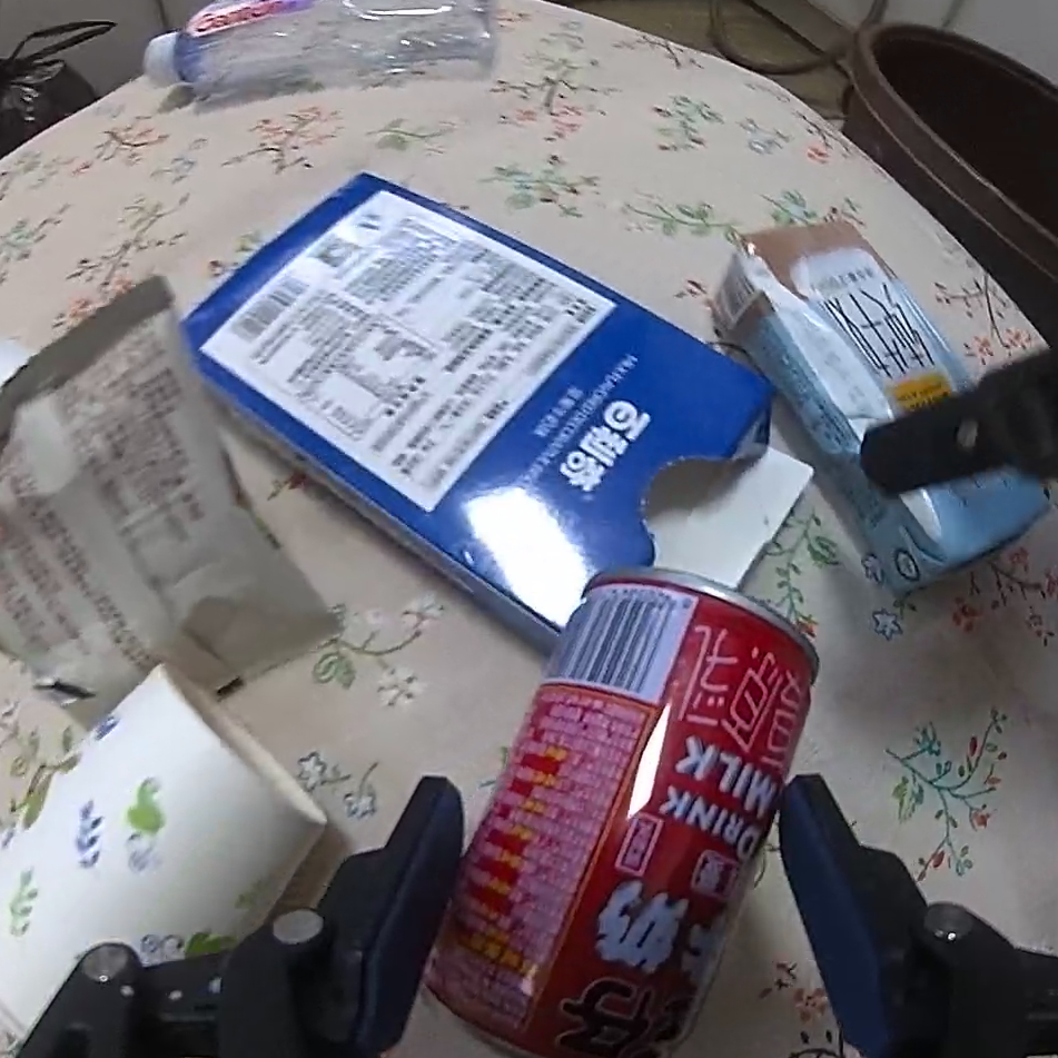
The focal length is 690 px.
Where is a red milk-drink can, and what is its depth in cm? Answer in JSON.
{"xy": [620, 822], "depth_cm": 9.7}
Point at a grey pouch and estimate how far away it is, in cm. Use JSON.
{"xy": [126, 500], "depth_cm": 11.1}
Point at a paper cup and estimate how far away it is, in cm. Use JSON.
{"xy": [126, 854], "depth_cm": 9.7}
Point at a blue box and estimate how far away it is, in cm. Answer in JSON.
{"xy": [482, 388], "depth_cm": 16.3}
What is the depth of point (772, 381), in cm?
19.4
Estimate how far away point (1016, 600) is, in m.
0.200
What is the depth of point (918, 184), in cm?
24.5
